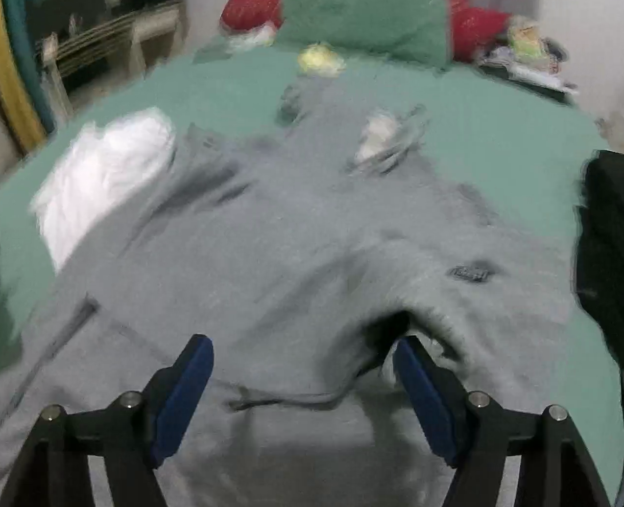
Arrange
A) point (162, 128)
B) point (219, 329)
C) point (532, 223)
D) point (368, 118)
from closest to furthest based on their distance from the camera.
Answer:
point (219, 329) < point (532, 223) < point (162, 128) < point (368, 118)

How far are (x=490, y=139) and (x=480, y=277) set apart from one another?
33.0 centimetres

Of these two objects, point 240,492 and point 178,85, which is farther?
point 178,85

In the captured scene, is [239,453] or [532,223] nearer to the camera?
[239,453]

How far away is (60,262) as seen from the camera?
0.265 m

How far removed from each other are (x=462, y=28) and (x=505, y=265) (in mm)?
930

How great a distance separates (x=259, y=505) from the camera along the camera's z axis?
0.149m

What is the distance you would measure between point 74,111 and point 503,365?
2.051 m

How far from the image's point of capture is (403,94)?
550mm

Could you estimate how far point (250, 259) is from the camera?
0.939 feet

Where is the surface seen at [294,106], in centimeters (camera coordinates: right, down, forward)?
(-3.0, -26.7, 50.2)

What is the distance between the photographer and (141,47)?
1.381 metres

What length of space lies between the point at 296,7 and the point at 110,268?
1.066 m

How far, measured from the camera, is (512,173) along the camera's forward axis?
0.376 m

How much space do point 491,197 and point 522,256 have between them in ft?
0.321

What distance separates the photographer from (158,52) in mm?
1461

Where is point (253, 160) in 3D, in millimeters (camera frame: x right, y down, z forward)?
(-79, -128, 394)

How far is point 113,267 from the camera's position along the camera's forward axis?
28.0 centimetres

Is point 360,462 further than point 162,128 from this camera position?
No

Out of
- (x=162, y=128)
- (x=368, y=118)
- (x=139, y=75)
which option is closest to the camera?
(x=162, y=128)

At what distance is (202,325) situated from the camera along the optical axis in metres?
0.242

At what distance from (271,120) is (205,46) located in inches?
36.36

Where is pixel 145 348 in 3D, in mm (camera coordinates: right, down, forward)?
(-146, 84, 227)
